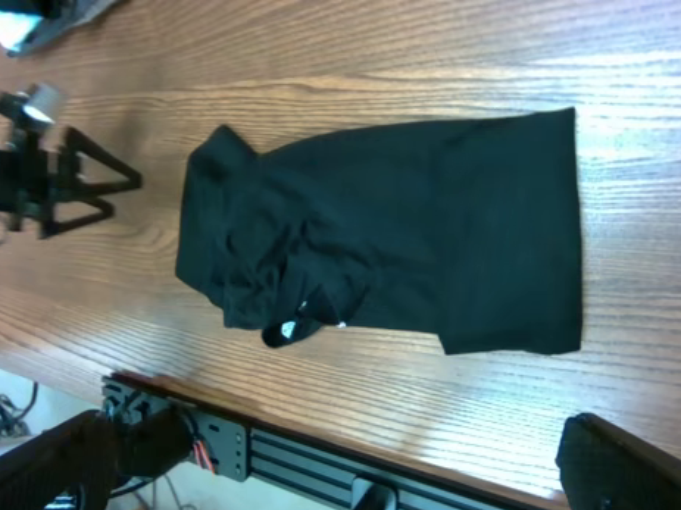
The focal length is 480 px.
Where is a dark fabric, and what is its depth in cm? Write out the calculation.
Pixel: (394, 227)
Edges: (375, 127), (380, 326)
Span in the image = sqrt((380 - 375)^2 + (326 - 127)^2) = 199 px
Physical span: about 18.2 cm
Distance = focal length * physical span / span in the image = 480 * 18.2 / 199 = 43.9 cm
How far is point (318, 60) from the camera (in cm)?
45.5
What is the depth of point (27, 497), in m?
0.069
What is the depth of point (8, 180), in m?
0.410
